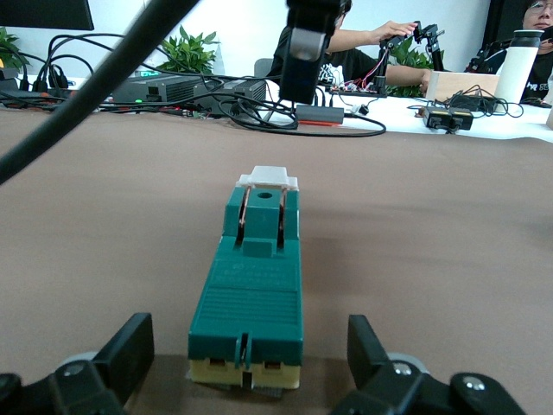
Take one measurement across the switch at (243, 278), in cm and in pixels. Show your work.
Real size ≈ 4.2 cm
Opposite edges: (207, 276), (300, 282)
Apparent size = √((300 − 207)² + (282 − 276)²) = 93 px
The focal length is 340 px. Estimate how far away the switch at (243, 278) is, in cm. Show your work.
Distance from the camera = focal length × real size / apparent size = 340 × 4.2 / 93 = 15.4 cm
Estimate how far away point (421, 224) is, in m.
0.281
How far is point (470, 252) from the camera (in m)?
0.242
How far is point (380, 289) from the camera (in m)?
0.200
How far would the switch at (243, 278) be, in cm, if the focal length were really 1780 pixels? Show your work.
Distance from the camera = focal length × real size / apparent size = 1780 × 4.2 / 93 = 80.4 cm
